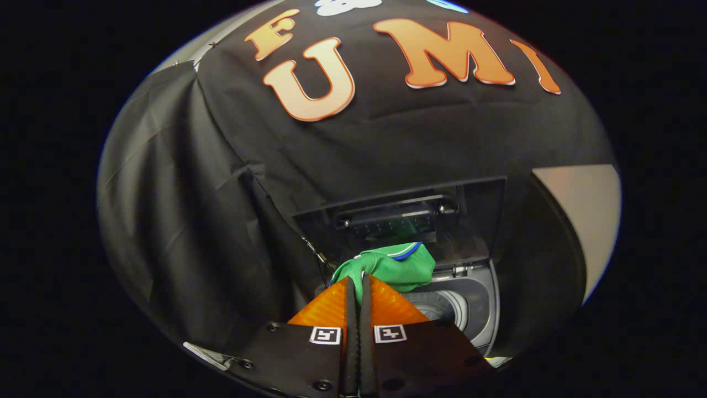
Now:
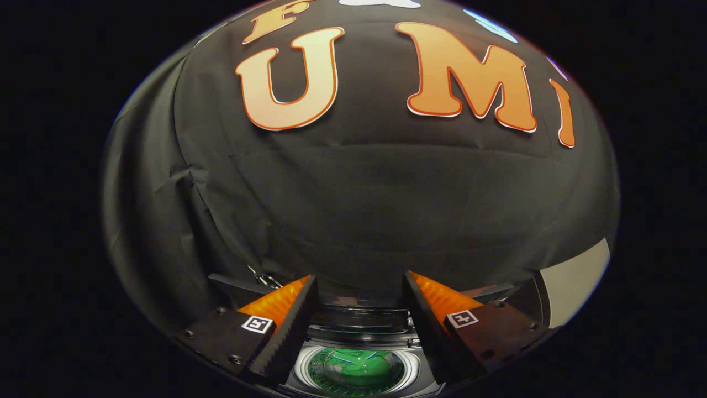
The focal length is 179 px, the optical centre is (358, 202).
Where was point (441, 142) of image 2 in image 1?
[441, 104]
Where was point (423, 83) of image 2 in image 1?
[411, 65]
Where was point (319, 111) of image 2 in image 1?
[346, 100]
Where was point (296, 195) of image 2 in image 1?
[344, 167]
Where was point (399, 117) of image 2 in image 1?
[404, 92]
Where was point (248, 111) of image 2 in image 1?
[289, 111]
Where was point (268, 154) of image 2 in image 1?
[313, 139]
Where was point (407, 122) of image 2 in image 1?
[412, 95]
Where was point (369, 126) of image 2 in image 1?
[386, 103]
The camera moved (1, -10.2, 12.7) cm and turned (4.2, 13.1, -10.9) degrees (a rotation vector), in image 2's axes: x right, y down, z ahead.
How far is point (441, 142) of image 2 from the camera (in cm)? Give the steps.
In image 1: (441, 104)
Lens distortion: too large to triangulate
Depth ≈ 35.4 cm
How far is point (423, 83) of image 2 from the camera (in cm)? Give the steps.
In image 1: (411, 65)
Lens distortion: too large to triangulate
Depth ≈ 27.0 cm
